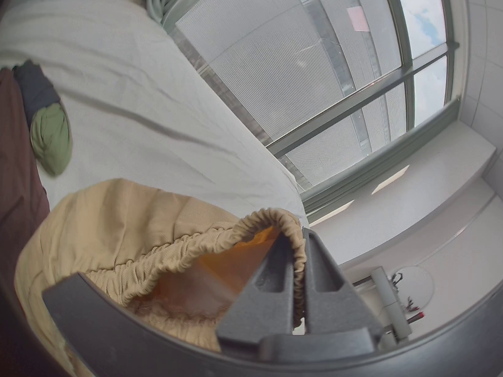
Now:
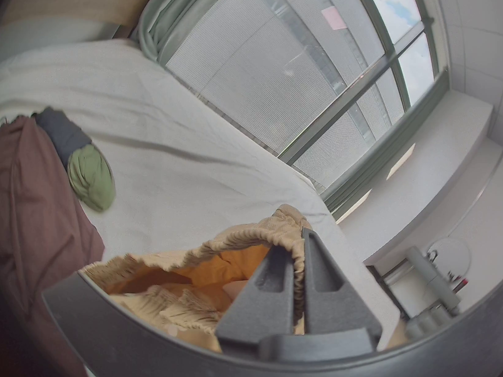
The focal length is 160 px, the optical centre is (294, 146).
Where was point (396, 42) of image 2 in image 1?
[415, 57]
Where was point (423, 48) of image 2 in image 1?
[440, 71]
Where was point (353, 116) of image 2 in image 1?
[355, 122]
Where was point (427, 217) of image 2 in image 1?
[403, 240]
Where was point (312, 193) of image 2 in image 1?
[293, 191]
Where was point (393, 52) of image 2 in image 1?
[410, 67]
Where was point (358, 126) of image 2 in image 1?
[357, 133]
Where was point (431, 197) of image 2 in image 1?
[412, 223]
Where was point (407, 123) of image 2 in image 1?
[406, 142]
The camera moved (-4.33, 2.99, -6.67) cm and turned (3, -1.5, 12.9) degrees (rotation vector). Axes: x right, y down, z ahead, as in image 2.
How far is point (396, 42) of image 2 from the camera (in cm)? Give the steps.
Match in image 1: (415, 57)
Lens distortion: too large to triangulate
Depth by eye ≈ 142.6 cm
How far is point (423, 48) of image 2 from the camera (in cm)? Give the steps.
Match in image 1: (440, 71)
Lens distortion: too large to triangulate
Depth by eye ≈ 150.3 cm
